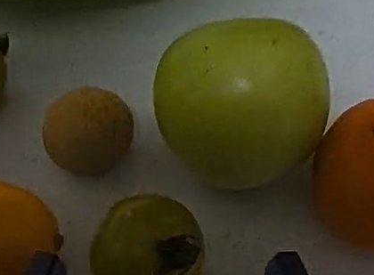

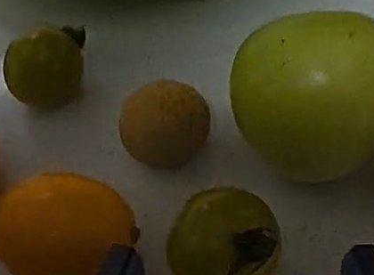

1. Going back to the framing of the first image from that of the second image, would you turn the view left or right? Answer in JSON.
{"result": "right"}
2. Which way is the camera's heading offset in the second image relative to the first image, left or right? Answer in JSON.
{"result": "left"}
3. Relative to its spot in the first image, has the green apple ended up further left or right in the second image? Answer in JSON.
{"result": "right"}
